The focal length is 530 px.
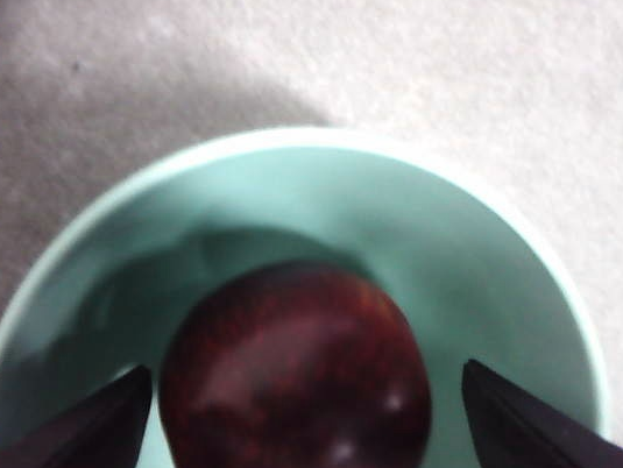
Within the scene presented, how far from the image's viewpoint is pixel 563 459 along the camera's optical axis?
81mm

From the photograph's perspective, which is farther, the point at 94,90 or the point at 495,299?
the point at 94,90

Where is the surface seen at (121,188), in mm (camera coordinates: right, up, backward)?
(-34, 8, -95)

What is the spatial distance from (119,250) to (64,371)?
27 mm

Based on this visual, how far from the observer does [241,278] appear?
0.389 feet

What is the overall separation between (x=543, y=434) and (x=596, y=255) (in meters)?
0.107

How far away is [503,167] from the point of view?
170 mm

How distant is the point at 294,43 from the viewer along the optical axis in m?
0.159

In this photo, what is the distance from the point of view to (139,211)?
0.334ft

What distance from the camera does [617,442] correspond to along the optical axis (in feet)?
0.576

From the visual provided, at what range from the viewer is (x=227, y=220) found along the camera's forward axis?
0.131 metres

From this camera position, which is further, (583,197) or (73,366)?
(583,197)

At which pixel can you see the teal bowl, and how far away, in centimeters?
(312, 192), 12.5 centimeters

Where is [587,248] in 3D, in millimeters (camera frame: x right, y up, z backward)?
(90, -5, -174)

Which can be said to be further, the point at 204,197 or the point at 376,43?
the point at 376,43

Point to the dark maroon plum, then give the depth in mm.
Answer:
(295, 397), 99 mm

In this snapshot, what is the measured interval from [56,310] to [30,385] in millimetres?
15

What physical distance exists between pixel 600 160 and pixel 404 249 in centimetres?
8.3

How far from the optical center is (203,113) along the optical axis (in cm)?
15.4
